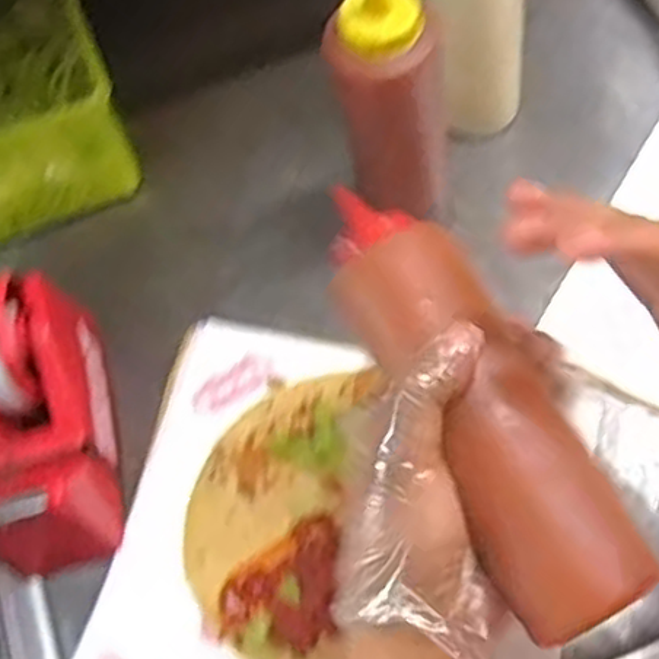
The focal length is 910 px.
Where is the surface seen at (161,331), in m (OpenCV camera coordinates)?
(-0.109, 0.001, 0.600)

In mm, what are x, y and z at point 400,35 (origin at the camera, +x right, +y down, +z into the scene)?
(35, -145, 441)

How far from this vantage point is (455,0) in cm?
52.9

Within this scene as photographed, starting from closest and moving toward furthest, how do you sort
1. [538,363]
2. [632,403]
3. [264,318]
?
[538,363]
[632,403]
[264,318]

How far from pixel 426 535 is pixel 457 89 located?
343mm

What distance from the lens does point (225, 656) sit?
503 millimetres

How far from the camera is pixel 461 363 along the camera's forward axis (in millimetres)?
341

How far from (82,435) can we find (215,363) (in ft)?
0.308

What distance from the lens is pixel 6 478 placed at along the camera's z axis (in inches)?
19.28

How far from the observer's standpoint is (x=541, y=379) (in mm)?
369

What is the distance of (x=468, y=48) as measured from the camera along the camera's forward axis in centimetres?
56.0

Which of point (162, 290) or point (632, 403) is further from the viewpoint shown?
point (162, 290)

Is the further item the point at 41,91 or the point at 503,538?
the point at 41,91

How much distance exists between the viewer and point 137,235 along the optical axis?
646 mm

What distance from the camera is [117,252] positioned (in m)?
0.643

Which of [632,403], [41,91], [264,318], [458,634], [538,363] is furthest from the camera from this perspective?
[41,91]

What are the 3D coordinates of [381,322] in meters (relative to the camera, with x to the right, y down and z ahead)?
(0.022, -0.003, 0.383)

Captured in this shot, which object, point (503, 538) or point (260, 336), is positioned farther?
point (260, 336)

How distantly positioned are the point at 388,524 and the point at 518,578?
2.14 inches

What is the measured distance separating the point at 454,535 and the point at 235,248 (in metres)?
0.321

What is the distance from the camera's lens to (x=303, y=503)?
20.85 inches

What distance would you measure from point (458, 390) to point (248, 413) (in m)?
0.233

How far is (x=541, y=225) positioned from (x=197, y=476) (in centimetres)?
30.0
